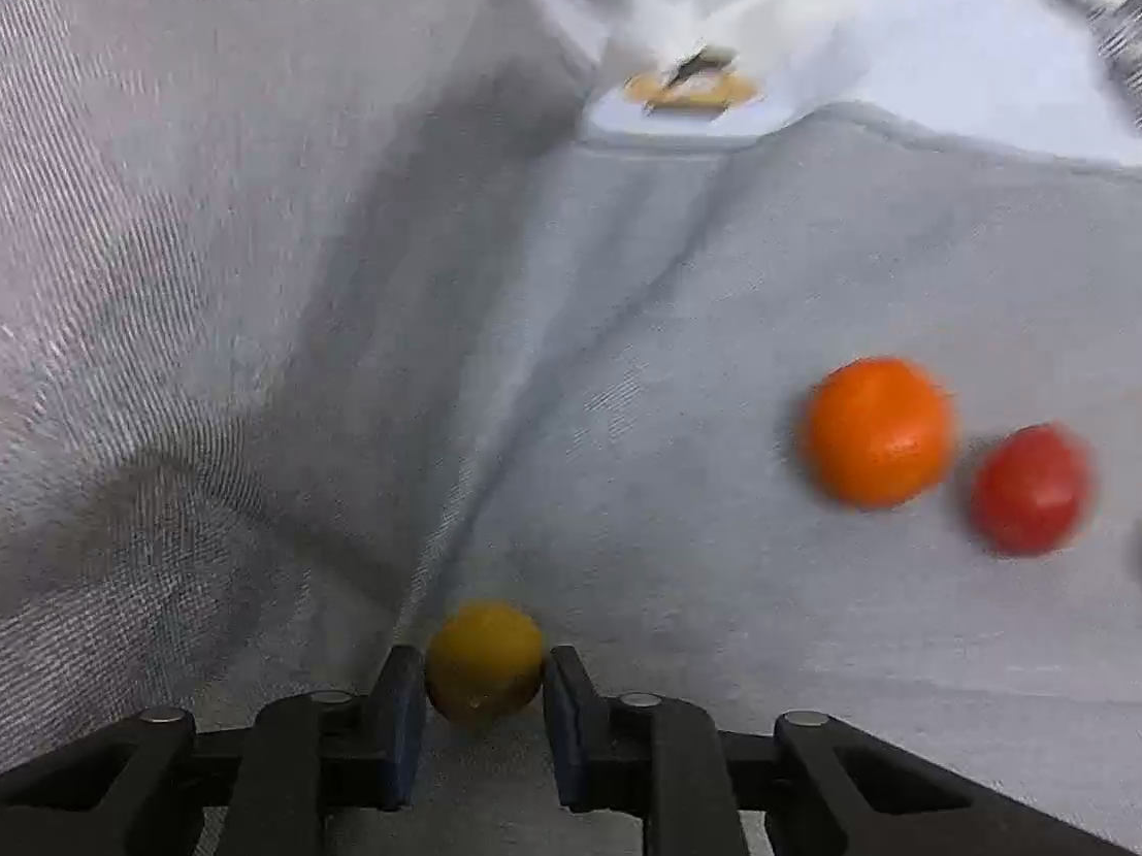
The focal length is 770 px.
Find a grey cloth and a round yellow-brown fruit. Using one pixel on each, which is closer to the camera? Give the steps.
Grey cloth: at (219, 322), depth ~ 12.3 cm
Round yellow-brown fruit: at (488, 648), depth ~ 15.6 cm
Comparison: 12.3 < 15.6
Closer: grey cloth
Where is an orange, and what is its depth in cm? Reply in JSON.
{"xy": [878, 434], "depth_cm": 16.9}
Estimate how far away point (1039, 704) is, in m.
0.146
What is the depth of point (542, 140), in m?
0.251
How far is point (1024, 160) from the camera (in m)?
0.223
